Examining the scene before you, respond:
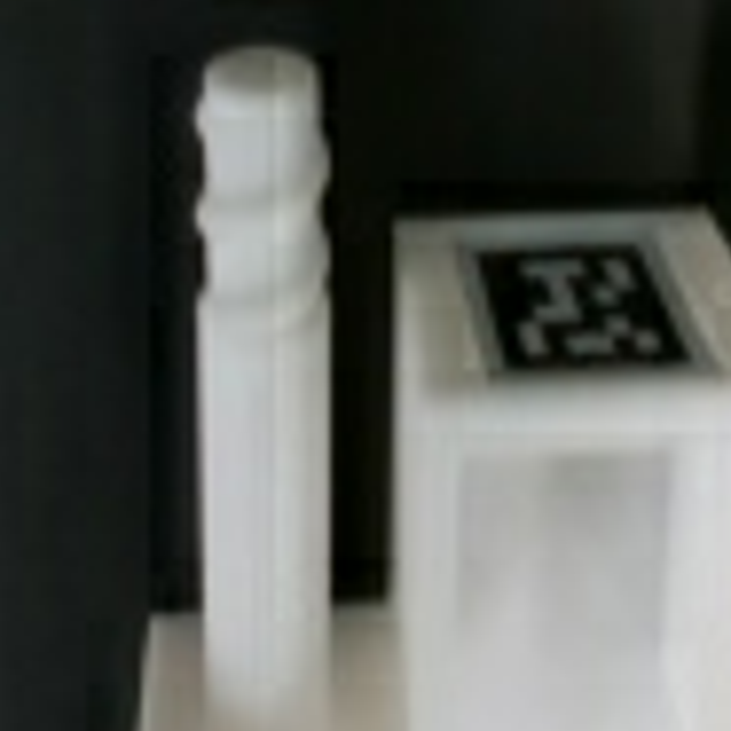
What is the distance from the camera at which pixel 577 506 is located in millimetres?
159

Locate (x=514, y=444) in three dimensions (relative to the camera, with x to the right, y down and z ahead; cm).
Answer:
(1.5, 0.4, 12.7)

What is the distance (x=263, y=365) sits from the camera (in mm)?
132

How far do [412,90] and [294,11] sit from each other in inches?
0.60

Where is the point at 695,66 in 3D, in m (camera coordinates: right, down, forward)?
(0.040, -0.020, 0.151)

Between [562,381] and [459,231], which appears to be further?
[459,231]

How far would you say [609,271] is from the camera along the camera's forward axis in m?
0.14

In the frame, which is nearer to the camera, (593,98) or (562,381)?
(562,381)

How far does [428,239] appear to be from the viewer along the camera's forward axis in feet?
0.49

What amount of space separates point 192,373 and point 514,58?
45mm

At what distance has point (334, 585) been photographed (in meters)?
0.16

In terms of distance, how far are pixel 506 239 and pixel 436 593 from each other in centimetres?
2.9

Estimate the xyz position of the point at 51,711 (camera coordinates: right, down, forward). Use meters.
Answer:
(-0.041, 0.025, 0.163)

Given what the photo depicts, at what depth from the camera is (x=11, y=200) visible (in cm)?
14.7

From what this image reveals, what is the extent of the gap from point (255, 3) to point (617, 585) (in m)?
0.06

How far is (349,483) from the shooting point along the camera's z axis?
0.521ft

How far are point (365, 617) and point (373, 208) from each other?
0.03 meters

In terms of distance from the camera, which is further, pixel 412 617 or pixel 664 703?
pixel 664 703

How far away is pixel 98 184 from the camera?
0.484ft

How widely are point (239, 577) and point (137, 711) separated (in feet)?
0.10

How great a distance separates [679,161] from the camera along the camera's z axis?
15.3cm
